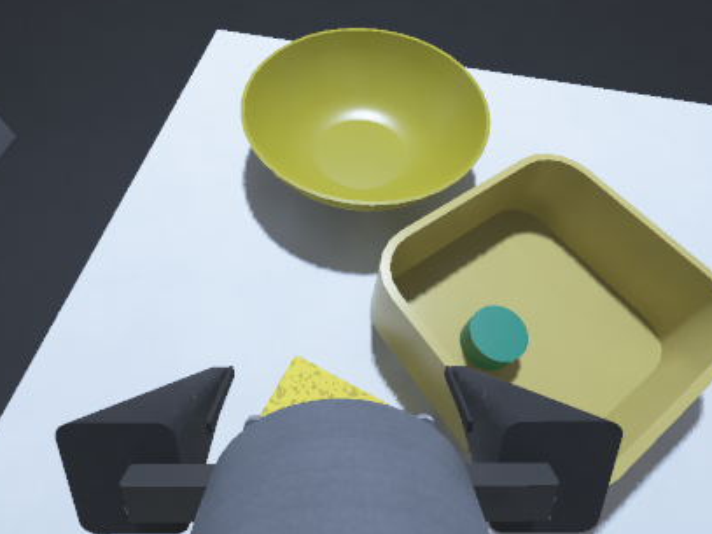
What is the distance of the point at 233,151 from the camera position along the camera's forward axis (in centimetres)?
35.6

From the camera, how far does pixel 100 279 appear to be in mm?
293

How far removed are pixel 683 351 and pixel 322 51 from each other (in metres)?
0.353

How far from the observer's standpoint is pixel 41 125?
1.400 metres

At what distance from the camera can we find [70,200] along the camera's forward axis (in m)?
1.266

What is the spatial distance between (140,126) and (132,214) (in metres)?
1.336

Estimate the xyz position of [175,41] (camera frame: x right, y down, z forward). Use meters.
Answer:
(-0.750, -0.938, 1.654)

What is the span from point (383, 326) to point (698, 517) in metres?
0.212

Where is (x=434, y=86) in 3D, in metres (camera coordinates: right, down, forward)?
(0.069, -0.159, 0.360)

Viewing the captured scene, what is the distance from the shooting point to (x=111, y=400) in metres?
0.256

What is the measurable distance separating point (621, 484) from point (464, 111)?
281 millimetres

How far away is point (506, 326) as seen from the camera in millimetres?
270

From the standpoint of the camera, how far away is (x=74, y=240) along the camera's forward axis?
1203mm

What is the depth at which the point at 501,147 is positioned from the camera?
1.242 ft
